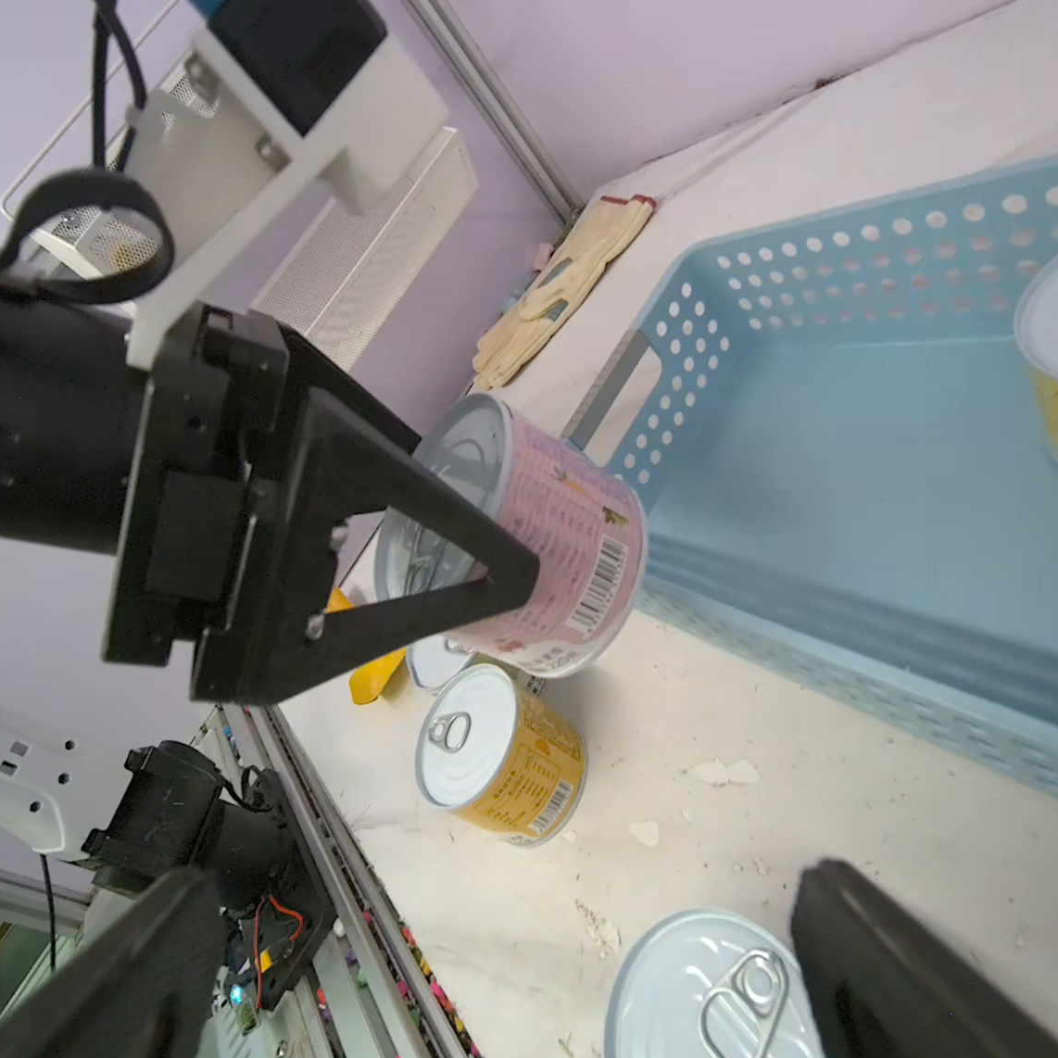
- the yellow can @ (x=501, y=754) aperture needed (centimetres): 9.4
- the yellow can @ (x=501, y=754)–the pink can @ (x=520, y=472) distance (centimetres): 17.6
